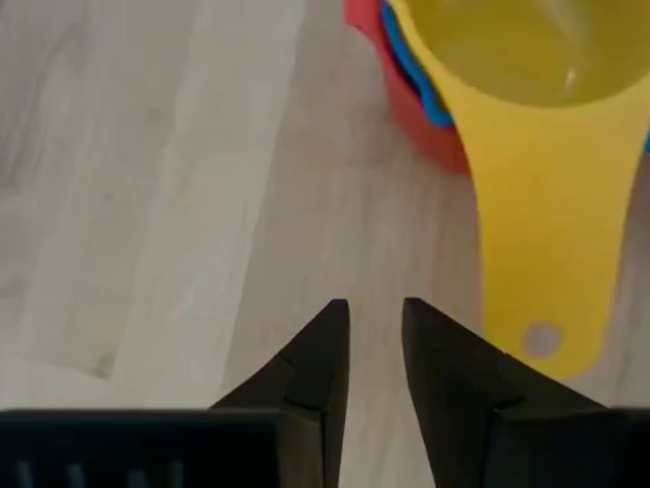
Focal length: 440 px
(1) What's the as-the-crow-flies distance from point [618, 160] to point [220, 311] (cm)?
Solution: About 13.9 cm.
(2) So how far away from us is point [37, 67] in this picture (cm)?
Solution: About 19.9 cm.
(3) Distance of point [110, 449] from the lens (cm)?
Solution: About 3.6 cm.
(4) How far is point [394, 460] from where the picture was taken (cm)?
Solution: About 15.7 cm.
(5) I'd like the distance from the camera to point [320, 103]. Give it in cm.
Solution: About 17.6 cm.
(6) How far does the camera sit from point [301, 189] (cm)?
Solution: About 17.3 cm.
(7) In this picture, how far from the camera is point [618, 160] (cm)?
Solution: About 9.8 cm.
